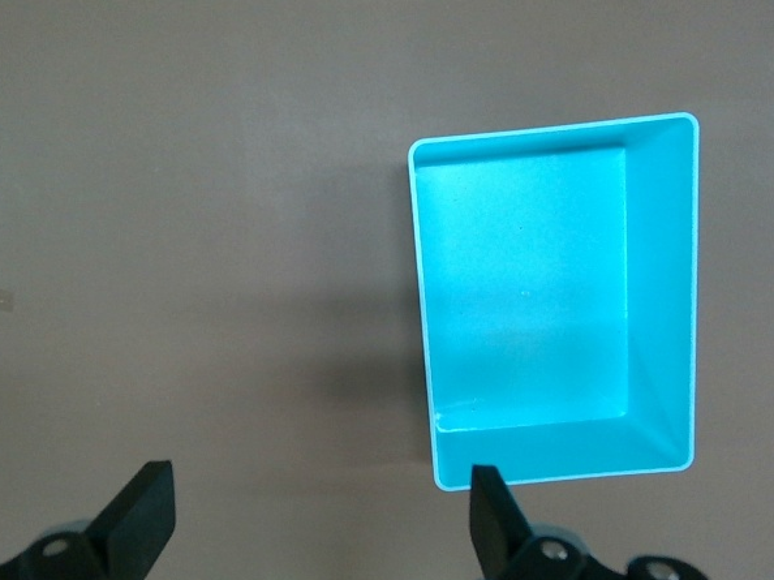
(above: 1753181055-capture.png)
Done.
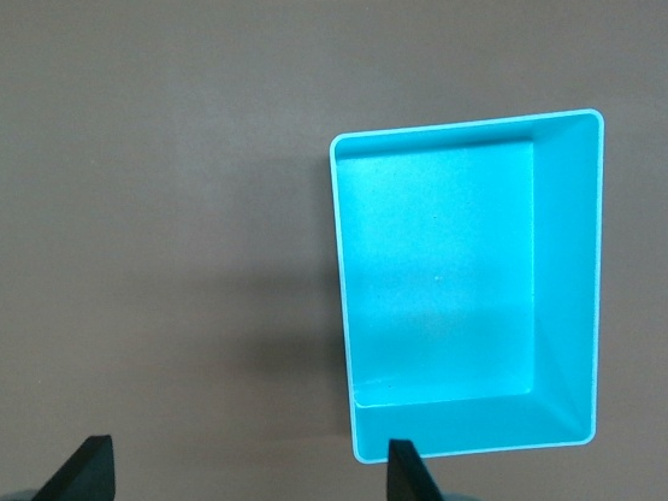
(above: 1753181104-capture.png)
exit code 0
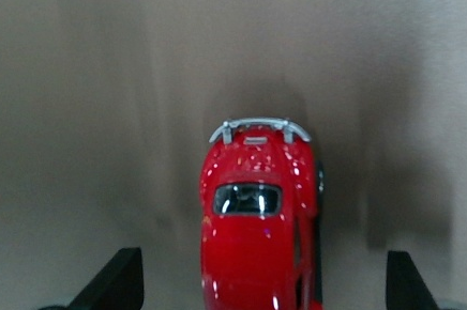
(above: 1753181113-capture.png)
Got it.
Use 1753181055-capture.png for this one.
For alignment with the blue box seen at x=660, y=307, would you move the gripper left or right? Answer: Confirmed: right.
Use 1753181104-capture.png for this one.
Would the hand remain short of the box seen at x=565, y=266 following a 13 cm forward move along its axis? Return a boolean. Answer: true
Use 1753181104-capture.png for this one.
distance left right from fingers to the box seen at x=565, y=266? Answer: Roughly 29.7 cm right for the box seen at x=565, y=266.
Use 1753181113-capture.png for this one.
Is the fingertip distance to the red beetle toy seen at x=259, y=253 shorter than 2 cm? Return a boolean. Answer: false
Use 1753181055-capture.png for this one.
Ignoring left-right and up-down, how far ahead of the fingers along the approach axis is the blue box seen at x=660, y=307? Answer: About 31.8 cm, forward only.
